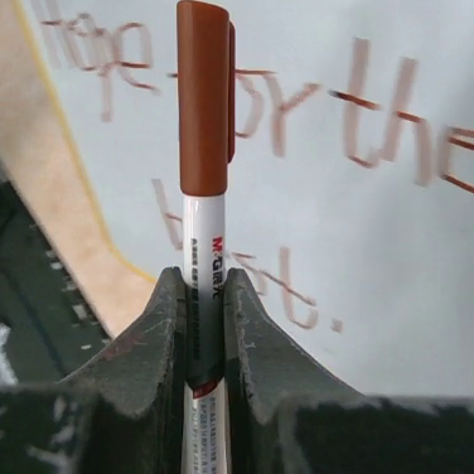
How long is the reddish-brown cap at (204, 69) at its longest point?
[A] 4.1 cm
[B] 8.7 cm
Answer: A
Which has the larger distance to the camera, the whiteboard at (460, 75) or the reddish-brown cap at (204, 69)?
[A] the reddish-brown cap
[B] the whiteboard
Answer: B
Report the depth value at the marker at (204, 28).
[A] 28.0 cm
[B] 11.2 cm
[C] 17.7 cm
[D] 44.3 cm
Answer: B
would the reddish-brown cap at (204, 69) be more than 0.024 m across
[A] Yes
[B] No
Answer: B
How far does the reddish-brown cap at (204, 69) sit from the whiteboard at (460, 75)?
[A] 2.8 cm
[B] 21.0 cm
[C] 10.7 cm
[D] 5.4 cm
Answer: C
